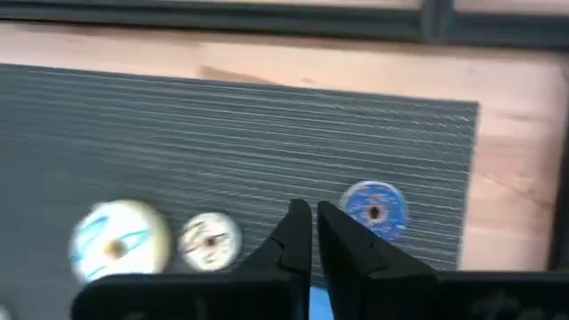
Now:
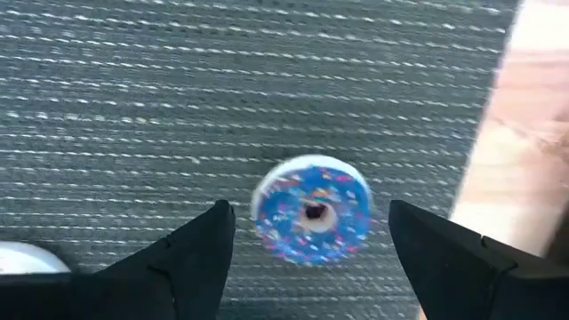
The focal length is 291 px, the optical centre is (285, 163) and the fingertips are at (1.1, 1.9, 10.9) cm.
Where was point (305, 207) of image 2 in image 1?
[366, 207]
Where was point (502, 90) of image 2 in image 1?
[480, 157]
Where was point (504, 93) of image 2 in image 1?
[482, 159]
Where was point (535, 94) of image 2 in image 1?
[502, 160]
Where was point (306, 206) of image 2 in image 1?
[367, 207]
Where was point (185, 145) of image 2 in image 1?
[306, 172]
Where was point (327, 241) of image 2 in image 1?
[381, 227]
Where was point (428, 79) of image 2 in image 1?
[434, 149]
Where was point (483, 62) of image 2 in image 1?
[465, 142]
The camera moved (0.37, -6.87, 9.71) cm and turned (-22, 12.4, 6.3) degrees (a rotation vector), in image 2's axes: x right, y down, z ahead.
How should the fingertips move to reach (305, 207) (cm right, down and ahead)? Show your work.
In image 1: (366, 207)
Lens distortion: small
Corrected for the turn = (366, 207) rotated by (22, -12.4, -6.3) degrees = (299, 88)
Shift in y = 88 - 207 = -119 px
Pixels from centre = 88 - 163 = -75 px
Depth = (focal length * move down - pixels from centre * move ahead) / shift = (291 * (-6.87) - (-75) * 9.71) / (-119) = (-1999.17 - (-728.25)) / (-119) = -1270.92 / (-119) = 10.7 cm
Right of the camera = (x - centre x) * depth / focal length = (305 - 285) * 10.7 / 291 = 0.7 cm
Down from the camera = (y - centre y) * depth / focal length = (207 - 163) * 10.7 / 291 = 1.6 cm
From the fingertips = (right, down, depth) - fingertips = (0.7, 1.6, 10.7) - (1.1, 1.9, 10.9) = (-0.4, -0.3, -0.2) cm
Would closing now pinch that exact spot? yes
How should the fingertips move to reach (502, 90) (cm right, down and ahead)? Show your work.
In image 1: (480, 157)
Lens distortion: small
Corrected for the turn = (480, 157) rotated by (22, -12.4, -6.3) degrees = (404, 27)
Shift in x = 404 - 502 = -98 px
Pixels from centre = 404 - 285 = 119 px
Depth = (focal length * move right - pixels from centre * move ahead) / shift = (291 * 0.37 - 119 * 9.71) / (-98) = (107.67 - 1155.49) / (-98) = -1047.82 / (-98) = 10.7 cm
Right of the camera = (x - centre x) * depth / focal length = (502 - 285) * 10.7 / 291 = 8.0 cm
Down from the camera = (y - centre y) * depth / focal length = (90 - 163) * 10.7 / 291 = -2.7 cm
From the fingertips = (right, down, depth) - fingertips = (8.0, -2.7, 10.7) - (1.1, 1.9, 10.9) = (6.9, -4.6, -0.2) cm
Would closing now pinch that exact spot? no
